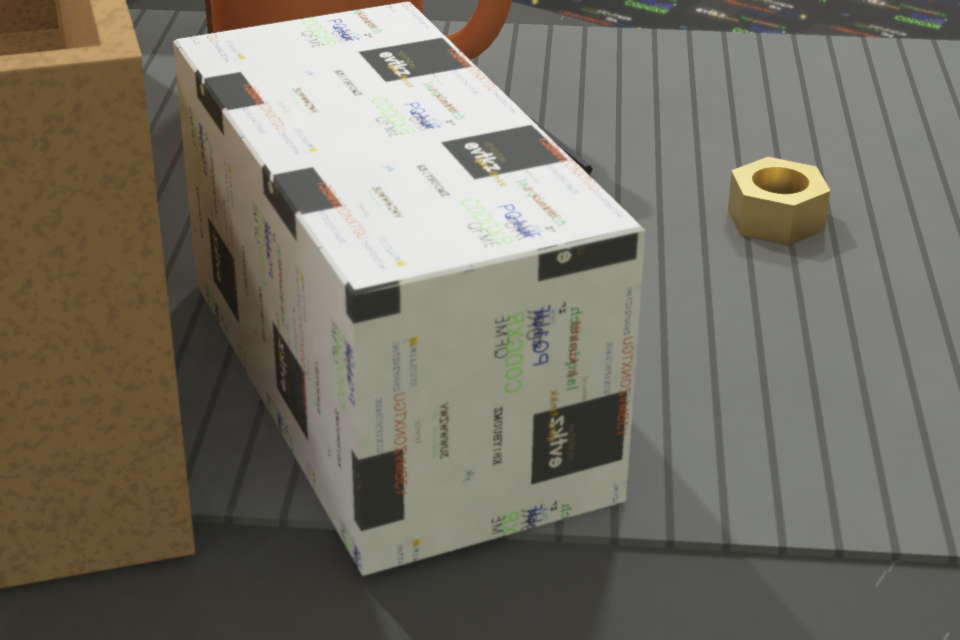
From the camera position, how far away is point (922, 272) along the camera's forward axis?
18.97 inches

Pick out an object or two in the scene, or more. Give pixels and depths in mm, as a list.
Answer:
- nut (778, 200): 488 mm

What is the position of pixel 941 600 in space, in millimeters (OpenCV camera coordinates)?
(101, 61, 372)

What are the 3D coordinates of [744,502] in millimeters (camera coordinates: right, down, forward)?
(61, 42, 396)

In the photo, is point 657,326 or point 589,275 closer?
point 589,275

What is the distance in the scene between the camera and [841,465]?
1.337 ft

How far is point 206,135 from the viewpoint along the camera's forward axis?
0.420 m

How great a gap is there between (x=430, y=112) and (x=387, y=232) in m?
0.056

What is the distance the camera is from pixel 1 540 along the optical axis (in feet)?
1.188

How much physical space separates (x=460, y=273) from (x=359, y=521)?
6.2 centimetres

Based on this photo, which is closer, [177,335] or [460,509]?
[460,509]

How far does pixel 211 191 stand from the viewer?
1.406 ft

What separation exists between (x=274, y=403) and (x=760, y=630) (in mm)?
130

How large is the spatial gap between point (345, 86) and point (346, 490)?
101mm

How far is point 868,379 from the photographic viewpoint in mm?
438

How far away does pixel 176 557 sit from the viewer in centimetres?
38.1

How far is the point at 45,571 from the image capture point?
370 millimetres
